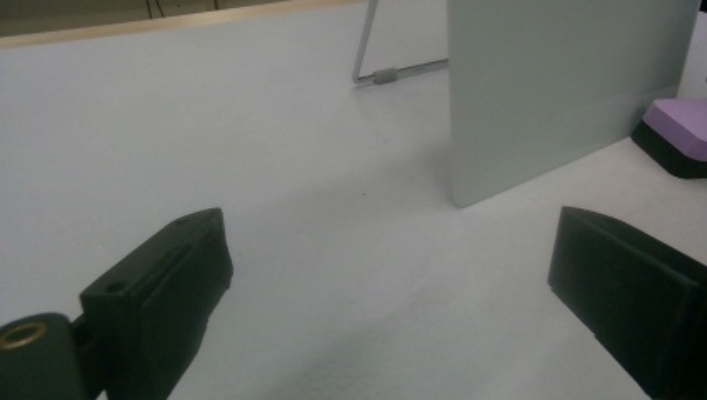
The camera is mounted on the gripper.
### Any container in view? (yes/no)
No.

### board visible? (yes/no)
Yes.

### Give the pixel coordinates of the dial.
I don't see a dial.

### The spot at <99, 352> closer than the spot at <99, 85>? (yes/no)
Yes.

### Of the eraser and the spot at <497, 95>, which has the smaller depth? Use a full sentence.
Of the spot at <497, 95> and the eraser, the one nearer the lens is the spot at <497, 95>.

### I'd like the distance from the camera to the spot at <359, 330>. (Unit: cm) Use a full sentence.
Along the camera's viewing axis, the spot at <359, 330> is 14.6 cm out.

